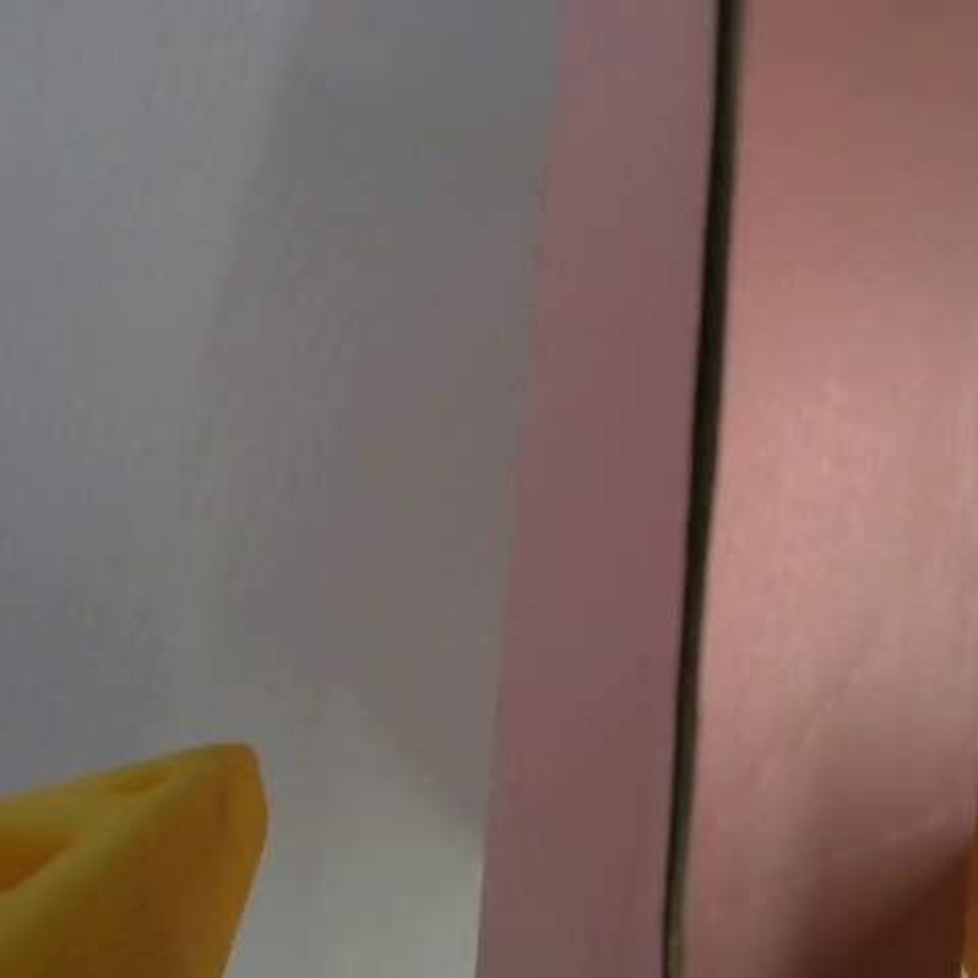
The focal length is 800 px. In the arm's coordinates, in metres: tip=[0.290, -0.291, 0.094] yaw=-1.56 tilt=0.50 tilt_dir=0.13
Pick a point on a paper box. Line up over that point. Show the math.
Paper box: at (791, 510)
Going straight down, the gripper lands at: (620, 666)
Offset right in the picture ~ 0.018 m
Offset up in the picture ~ 0.032 m
Picture right, in the arm's axes = (cos(yaw), sin(yaw)) = (cos(-1.56), sin(-1.56)) = (0.011, -1.000)
Picture up, in the arm's axes = (-sin(yaw), cos(yaw)) = (1.000, 0.011)
Move = offset right * picture right + offset up * picture up = 0.018 * (0.011, -1.000) + 0.032 * (1.000, 0.011) = (0.032, -0.018) m
Target = tip + move = (0.290, -0.291) + (0.032, -0.018) = (0.322, -0.309) m
Distance to move = sqrt(0.032**2 + (-0.018)**2) = 0.037 m
Lined up already (within 0.02 m)? 0.037 >= 0.02, so no
